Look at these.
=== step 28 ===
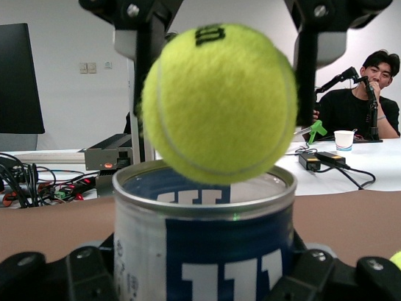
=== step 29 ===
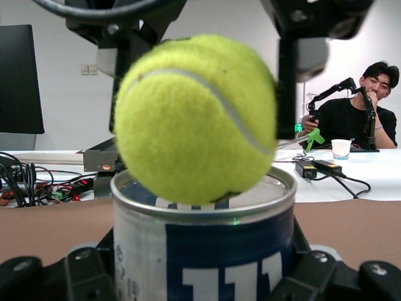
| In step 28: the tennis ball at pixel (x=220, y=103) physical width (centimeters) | 5.5 |
